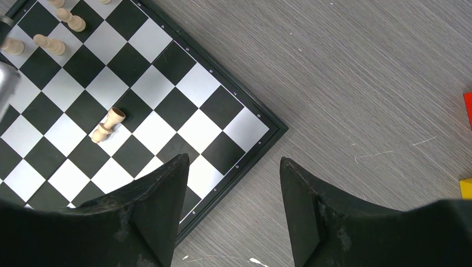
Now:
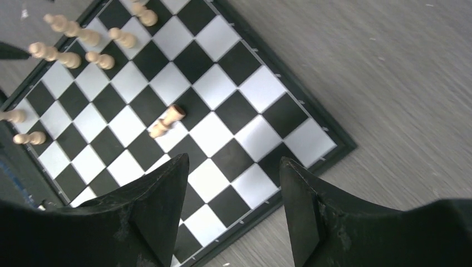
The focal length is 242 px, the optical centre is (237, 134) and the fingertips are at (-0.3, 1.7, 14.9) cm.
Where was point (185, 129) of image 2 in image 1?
[128, 130]
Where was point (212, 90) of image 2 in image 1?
[151, 91]
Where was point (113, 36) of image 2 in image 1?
[38, 44]
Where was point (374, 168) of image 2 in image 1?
[306, 146]
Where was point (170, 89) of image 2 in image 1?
[108, 93]
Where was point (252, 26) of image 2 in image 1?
[183, 27]
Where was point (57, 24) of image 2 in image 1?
out of view
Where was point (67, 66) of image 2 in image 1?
out of view
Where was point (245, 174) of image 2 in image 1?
[191, 167]
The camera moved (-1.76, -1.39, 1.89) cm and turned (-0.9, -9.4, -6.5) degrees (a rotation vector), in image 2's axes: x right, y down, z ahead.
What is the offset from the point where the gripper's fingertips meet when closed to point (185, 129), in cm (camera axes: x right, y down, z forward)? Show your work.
Match in image 1: (128, 130)
Lens distortion: small
Without the rotation = (128, 130) rotated by (0.9, 9.4, 6.5) degrees = (174, 117)
Parallax in y = 117 - 129 = -12 px
Pixels from centre = 117 - 134 = -17 px
Depth = (focal length * move down - pixels from centre * move ahead) / parallax = (242 * (-1.39) - (-17) * 1.89) / (-12) = (-336.38 - (-32.13)) / (-12) = -304.25 / (-12) = 25.4 cm
Right of the camera = (x - centre x) * depth / focal length = (185 - 237) * 25.4 / 242 = -5.5 cm
Down from the camera = (y - centre y) * depth / focal length = (129 - 134) * 25.4 / 242 = -0.5 cm
Offset = (right, down, depth) - fingertips = (-5.5, -0.5, 25.4) - (-0.3, 1.7, 14.9) = (-5.2, -2.2, 10.5) cm
If I closed now, would that point be between the fingertips? no
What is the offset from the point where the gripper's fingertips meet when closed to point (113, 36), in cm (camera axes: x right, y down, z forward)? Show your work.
Match in image 1: (38, 44)
Lens distortion: small
Without the rotation = (38, 44) rotated by (0.9, 9.4, 6.5) degrees = (106, 32)
Parallax in x = 106 - 113 = -7 px, too small to triangulate
Depth by eye ~ 24.9 cm
Right of the camera = (x - centre x) * depth / focal length = (113 - 237) * 24.9 / 242 = -12.8 cm
Down from the camera = (y - centre y) * depth / focal length = (36 - 134) * 24.9 / 242 = -10.1 cm
Offset = (right, down, depth) - fingertips = (-12.8, -10.1, 24.9) - (-0.3, 1.7, 14.9) = (-12.5, -11.8, 10.0) cm
If I closed now, would that point be between the fingertips? no
